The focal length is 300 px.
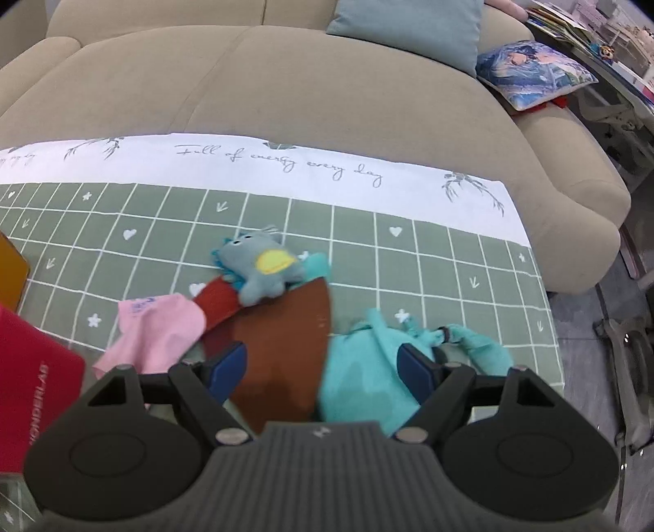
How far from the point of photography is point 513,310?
0.990ft

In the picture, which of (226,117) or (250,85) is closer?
(226,117)

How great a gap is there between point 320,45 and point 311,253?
0.60 meters

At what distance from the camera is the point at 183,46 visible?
529mm

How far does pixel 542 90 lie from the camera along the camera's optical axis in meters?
0.53

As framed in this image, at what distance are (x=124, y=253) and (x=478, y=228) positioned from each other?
41.5cm

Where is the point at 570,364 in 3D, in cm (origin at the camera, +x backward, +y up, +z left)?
(-73.0, -28.4, -81.2)

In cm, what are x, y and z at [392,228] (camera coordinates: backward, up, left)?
(-32.9, 5.4, -7.7)

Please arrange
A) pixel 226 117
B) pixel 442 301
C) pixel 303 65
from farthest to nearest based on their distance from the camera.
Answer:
pixel 303 65
pixel 226 117
pixel 442 301

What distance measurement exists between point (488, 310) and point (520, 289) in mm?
70

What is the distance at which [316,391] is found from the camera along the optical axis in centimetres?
19.3

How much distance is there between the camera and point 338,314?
26.8 centimetres

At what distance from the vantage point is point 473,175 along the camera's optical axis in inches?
16.90

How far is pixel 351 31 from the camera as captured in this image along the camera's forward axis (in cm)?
61.5

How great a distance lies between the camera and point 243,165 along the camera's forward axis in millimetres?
342

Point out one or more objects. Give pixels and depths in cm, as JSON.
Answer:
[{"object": "printed cushion", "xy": [531, 69], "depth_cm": 53.4}, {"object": "beige sofa", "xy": [285, 82], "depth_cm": 46.6}, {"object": "red cloth", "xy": [216, 303], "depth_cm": 23.0}, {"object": "pink cloth", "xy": [155, 335], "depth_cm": 21.1}, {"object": "teal cushion", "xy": [408, 24], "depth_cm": 59.0}, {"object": "grey plush toy", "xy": [261, 268], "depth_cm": 23.2}]

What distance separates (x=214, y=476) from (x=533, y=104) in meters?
0.91
